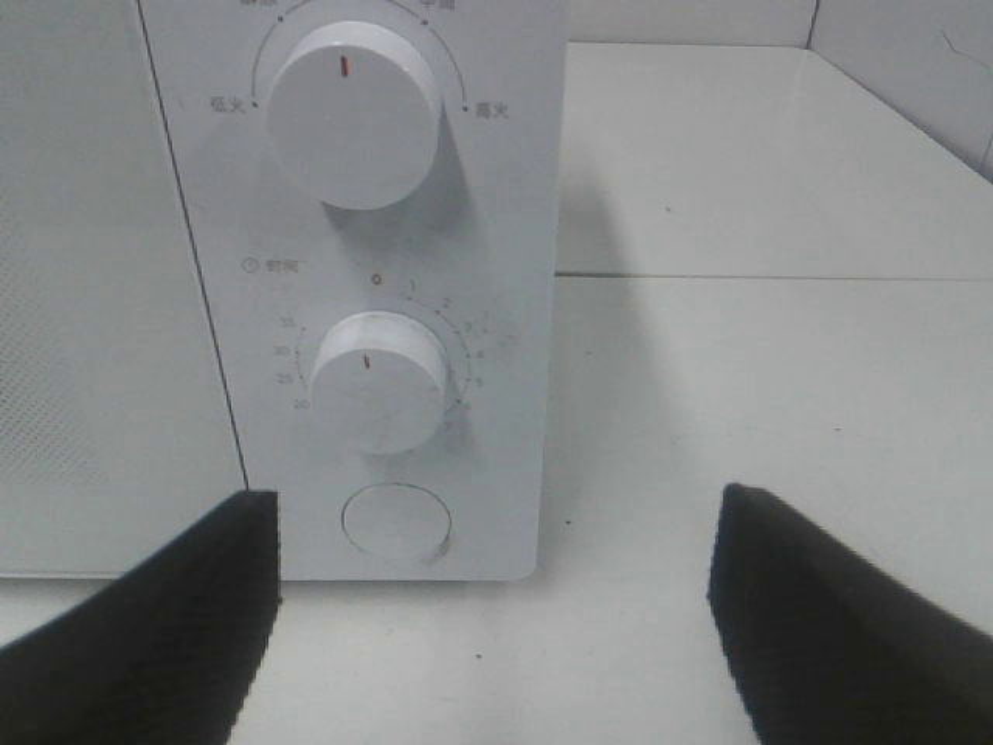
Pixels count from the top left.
Q: does moving the round knob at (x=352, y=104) to the round button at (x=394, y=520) mean bringing it closer to the camera or farther from the camera?
A: Farther
Q: Quick check: is the round button less than 5cm wide?
A: Yes
Q: On the screen, which way vertically is the round button from the round knob? Up or down?
A: Down
